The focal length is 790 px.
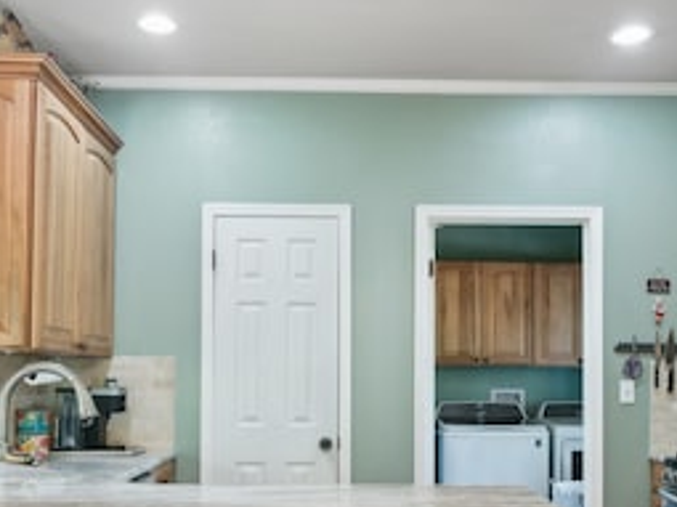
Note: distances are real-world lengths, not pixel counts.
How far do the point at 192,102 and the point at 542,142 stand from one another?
5.65 feet

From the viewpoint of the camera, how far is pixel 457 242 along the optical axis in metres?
6.00

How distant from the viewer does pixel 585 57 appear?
3.65 meters

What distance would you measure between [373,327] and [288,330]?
0.42m

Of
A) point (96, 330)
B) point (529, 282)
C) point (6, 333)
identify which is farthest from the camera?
point (529, 282)

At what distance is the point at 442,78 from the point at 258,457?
203cm

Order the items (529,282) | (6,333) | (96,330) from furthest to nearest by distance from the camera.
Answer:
(529,282) → (96,330) → (6,333)

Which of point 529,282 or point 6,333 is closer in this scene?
point 6,333

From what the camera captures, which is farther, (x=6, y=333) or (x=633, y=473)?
(x=633, y=473)

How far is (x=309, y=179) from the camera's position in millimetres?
3945

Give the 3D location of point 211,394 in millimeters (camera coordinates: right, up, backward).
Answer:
(-616, -693, -3774)

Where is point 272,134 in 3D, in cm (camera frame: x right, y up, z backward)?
(-32, 56, -398)

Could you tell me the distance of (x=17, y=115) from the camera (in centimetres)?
300

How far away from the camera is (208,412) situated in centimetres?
375

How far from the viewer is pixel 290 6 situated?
3.24 metres

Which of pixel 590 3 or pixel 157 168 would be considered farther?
pixel 157 168

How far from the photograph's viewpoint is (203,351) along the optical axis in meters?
3.82

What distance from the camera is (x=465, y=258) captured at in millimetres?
6131

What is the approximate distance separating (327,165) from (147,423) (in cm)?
153

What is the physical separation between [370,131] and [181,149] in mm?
925

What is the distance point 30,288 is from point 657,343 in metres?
2.83

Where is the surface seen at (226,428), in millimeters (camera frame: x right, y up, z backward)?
(-541, -860, -3758)

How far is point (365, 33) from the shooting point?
3.46 meters
